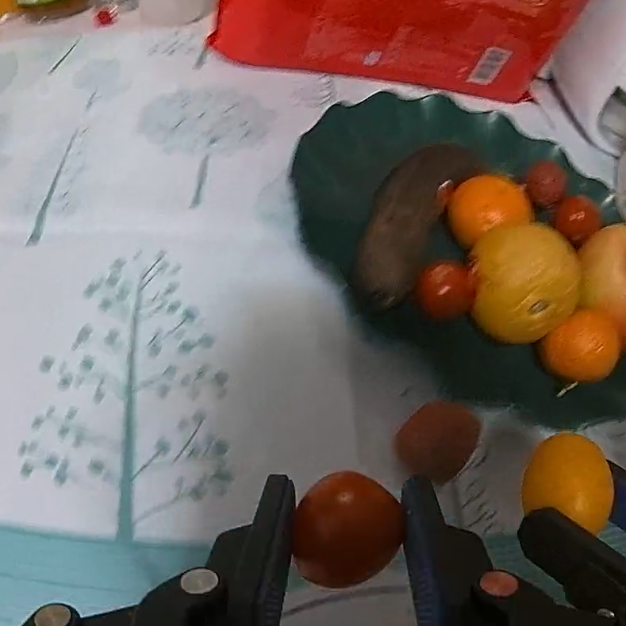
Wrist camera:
Question: Pushing the red tomato @ (x=446, y=286) away from the brownish-red round fruit @ (x=349, y=526): left or right, camera view?
1. left
2. right
Answer: 2. right

Question: If the red tomato @ (x=446, y=286) is towed to the right on screen, is it being pulled toward the brownish-red round fruit @ (x=349, y=526)?
1. no
2. yes
Answer: 1. no

